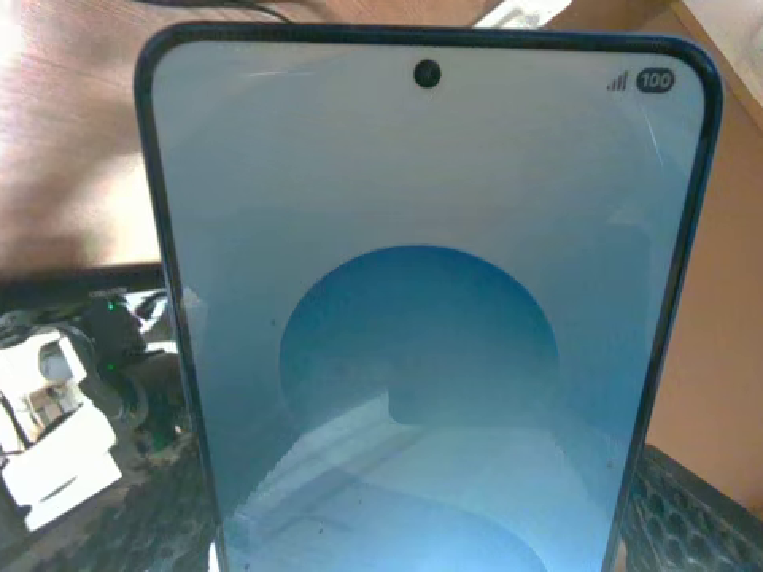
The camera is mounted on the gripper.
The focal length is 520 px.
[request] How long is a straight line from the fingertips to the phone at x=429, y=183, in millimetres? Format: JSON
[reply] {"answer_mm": 54}
